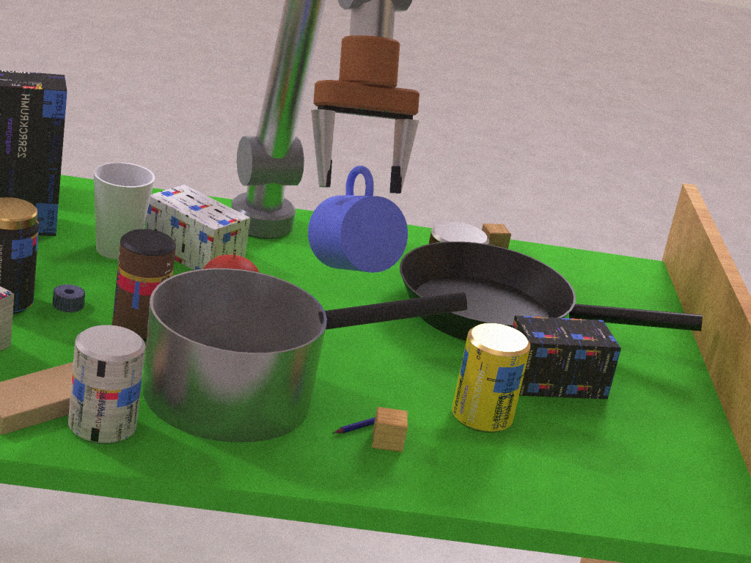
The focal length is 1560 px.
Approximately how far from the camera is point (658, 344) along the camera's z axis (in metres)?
2.100

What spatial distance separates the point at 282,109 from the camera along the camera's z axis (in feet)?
6.911

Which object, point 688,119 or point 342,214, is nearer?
point 342,214

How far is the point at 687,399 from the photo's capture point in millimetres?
1974

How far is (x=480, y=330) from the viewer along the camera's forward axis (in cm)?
181.0

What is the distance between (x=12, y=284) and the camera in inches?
73.42

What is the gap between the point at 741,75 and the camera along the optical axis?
5.689m

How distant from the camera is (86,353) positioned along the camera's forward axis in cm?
162.8

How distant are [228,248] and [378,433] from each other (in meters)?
0.435

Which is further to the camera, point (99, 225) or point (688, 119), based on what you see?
point (688, 119)

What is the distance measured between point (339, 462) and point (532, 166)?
290.9cm

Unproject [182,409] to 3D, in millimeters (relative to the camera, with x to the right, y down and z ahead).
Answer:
(-212, 141, 1710)

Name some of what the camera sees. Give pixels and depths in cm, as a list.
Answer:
- pot [247, 323]: 186.7 cm
- cube [497, 234]: 226.3 cm

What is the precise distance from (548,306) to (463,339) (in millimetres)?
167

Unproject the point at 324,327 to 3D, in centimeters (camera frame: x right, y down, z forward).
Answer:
(-5.7, 5.1, 174.6)

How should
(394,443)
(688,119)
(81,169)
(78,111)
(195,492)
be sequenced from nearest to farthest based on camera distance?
(195,492), (394,443), (81,169), (78,111), (688,119)

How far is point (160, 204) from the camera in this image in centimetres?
207.9

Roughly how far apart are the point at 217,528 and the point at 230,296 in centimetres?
97.5
